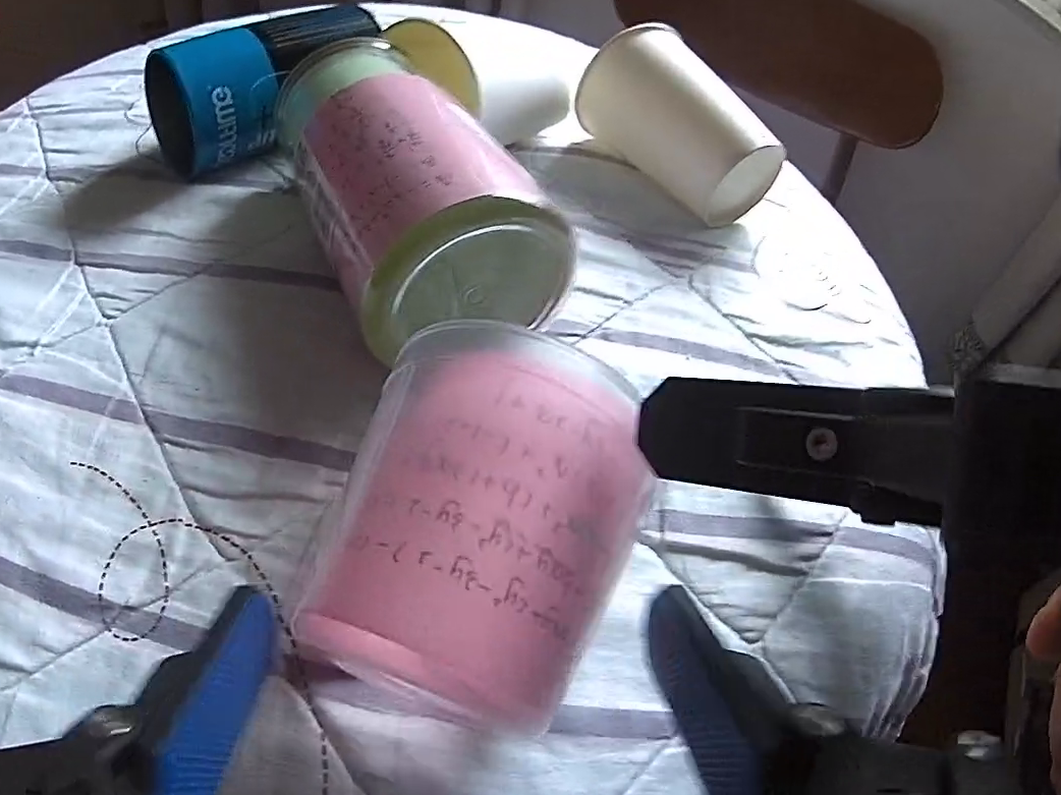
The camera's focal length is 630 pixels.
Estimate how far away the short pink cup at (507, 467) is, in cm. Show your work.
True size ~ 6.9 cm
Edges: (410, 689), (562, 344)
Apparent size = sqrt((562 - 410)**2 + (689 - 344)**2) = 377 px
Depth = focal length * true size / apparent size = 630 * 6.9 / 377 = 11.5 cm
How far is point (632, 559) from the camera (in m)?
0.165
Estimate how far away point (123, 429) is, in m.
0.172
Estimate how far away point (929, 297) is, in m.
0.736
